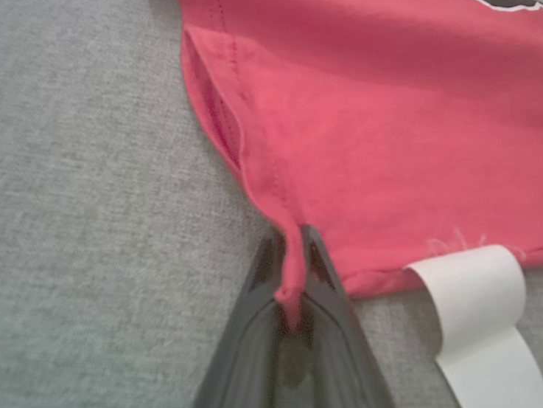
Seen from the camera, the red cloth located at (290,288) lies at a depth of 7.9 centimetres.
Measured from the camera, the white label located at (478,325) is 8.8 centimetres away.
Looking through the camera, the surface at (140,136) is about 10.9 centimetres away.
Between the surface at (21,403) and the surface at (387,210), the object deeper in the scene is the surface at (387,210).
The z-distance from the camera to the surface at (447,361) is 8.9 centimetres.
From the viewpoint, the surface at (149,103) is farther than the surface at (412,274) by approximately 2.3 centimetres.
